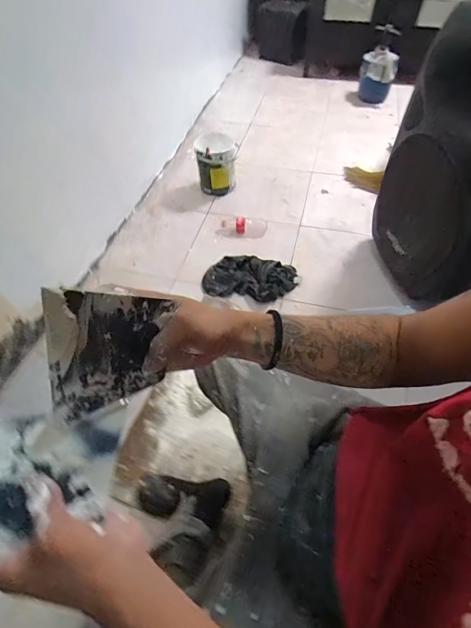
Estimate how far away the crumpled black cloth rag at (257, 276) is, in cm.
122.8
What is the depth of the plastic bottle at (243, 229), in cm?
142.2
